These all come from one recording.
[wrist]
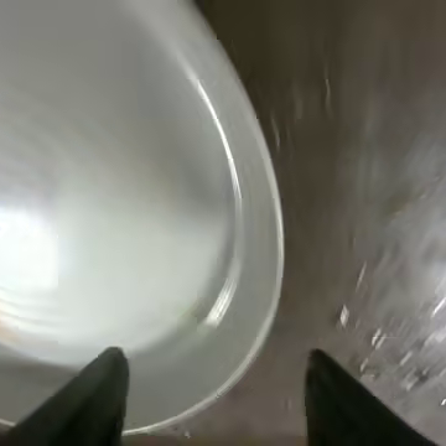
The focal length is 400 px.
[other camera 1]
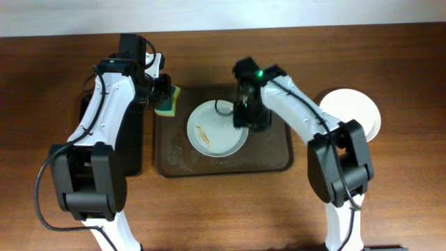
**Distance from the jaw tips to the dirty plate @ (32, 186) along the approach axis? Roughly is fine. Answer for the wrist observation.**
Around 5 cm to go.

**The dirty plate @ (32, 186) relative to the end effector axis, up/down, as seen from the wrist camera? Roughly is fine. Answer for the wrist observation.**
Jog 3 cm up.

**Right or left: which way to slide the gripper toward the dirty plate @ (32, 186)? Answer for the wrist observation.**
Left, that's it.

